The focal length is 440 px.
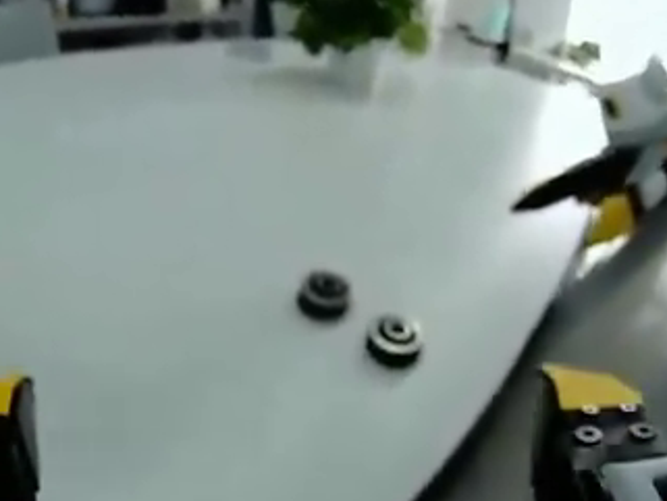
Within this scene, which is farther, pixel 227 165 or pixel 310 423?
pixel 227 165

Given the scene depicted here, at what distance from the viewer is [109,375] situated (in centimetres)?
26.2

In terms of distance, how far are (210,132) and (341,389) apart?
468 mm

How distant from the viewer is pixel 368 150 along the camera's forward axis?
67.4 cm

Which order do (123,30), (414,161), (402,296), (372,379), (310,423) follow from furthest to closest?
1. (123,30)
2. (414,161)
3. (402,296)
4. (372,379)
5. (310,423)

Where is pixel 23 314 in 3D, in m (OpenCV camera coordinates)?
(-0.231, 0.060, 0.277)

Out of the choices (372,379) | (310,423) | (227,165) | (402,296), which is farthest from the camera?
(227,165)

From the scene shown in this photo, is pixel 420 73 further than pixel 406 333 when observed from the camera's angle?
Yes

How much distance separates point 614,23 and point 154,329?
5365 mm

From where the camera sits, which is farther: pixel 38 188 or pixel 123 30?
pixel 123 30

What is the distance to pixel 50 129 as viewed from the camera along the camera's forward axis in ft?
1.790

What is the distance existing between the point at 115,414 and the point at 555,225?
56.4 cm

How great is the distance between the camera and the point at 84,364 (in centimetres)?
26.2

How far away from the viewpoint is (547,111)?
1222mm

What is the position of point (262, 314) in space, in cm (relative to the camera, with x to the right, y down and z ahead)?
(-5.4, 5.1, 34.4)

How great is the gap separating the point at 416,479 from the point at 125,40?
2.823m

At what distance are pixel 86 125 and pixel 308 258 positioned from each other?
0.427 metres

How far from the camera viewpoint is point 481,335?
1.198 feet

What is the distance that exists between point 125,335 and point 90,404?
0.065 m

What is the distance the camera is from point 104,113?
0.628 m

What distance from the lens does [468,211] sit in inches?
21.91

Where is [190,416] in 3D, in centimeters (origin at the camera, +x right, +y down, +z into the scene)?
(-8.5, 10.7, 25.4)

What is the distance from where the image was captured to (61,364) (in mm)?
255
